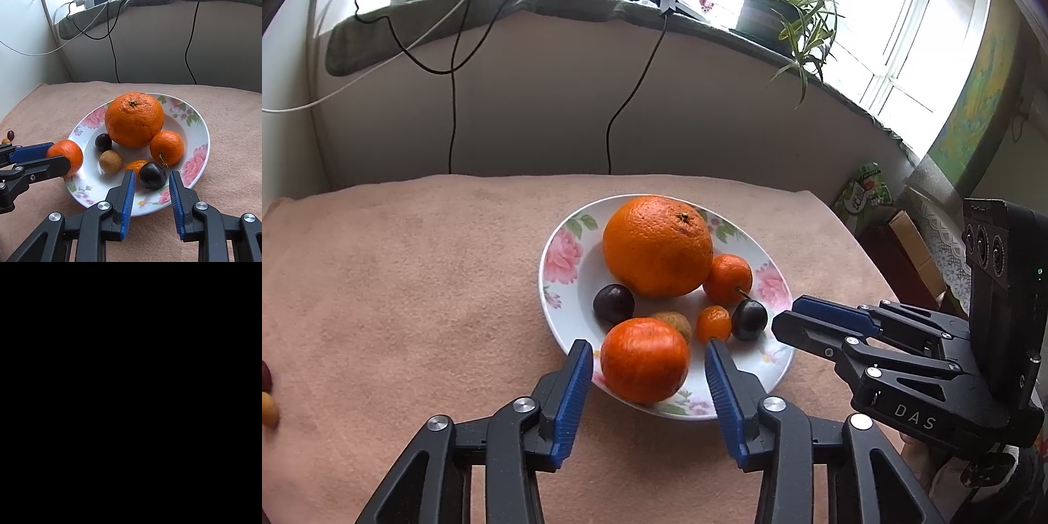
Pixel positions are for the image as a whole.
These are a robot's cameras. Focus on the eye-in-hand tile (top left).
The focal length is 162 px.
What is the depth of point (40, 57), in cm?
42.9
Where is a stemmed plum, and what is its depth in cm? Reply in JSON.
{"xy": [152, 176], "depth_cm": 14.3}
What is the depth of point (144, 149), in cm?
20.0
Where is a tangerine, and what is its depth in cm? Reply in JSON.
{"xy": [71, 152], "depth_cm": 14.0}
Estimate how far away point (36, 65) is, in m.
0.426
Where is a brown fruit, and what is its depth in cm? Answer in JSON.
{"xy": [111, 161], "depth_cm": 17.1}
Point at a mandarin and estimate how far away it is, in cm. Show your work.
Position in the image: (167, 147)
Opposite edges: (150, 140), (183, 155)
Span in pixels = sqrt((183 - 150)^2 + (155 - 140)^2) = 36 px
Physical span: about 3.7 cm
Depth = focal length * physical span / span in pixels = 162 * 3.7 / 36 = 16.6 cm
